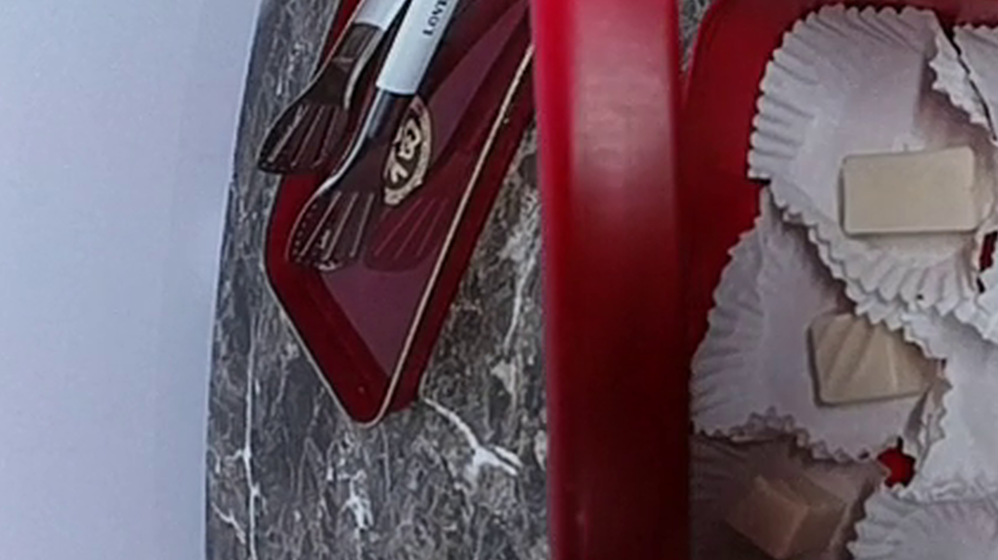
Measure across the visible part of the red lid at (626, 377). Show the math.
True size ≈ 1.1 cm
Edge pixels: (547, 380), (687, 375)
Size in pixels = √((687 - 547)² + (380 - 375)²) = 140 px
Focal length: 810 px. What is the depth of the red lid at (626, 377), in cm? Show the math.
Depth = focal length · true size / size in pixels = 810 · 1.1 / 140 = 6.4 cm
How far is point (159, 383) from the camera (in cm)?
58.1
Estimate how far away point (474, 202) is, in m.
0.33
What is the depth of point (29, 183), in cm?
46.8
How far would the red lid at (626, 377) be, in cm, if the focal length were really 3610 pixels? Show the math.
Depth = focal length · true size / size in pixels = 3610 · 1.1 / 140 = 28.4 cm
